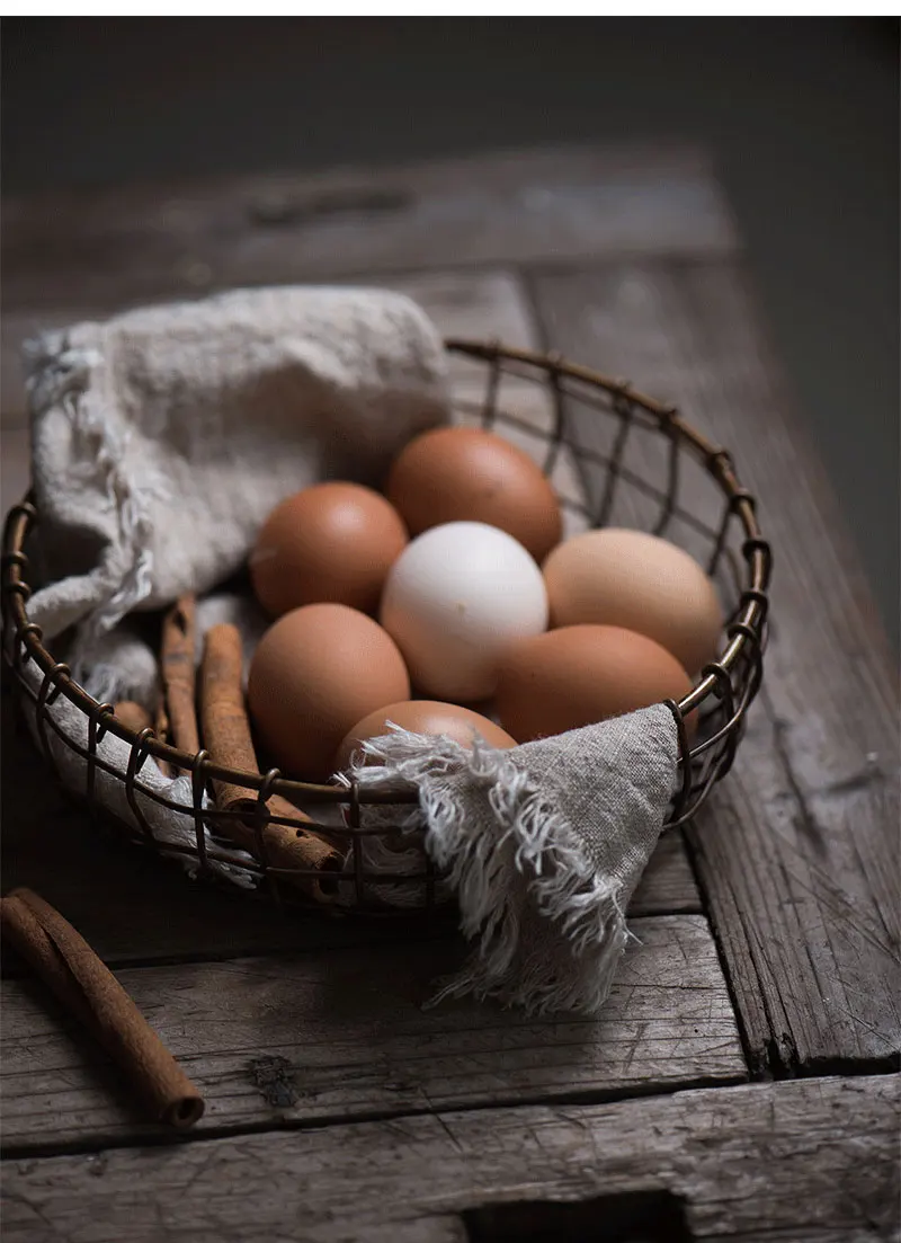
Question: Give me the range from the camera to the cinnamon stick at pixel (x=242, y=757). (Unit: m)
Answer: 0.590

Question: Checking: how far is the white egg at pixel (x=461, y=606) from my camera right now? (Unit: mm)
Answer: 606

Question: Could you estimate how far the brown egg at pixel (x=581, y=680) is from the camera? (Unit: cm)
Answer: 58.0

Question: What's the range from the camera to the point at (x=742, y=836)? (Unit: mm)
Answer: 610

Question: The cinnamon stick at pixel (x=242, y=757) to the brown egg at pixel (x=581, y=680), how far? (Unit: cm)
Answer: 10.0

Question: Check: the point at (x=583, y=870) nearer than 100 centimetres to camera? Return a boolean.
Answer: True

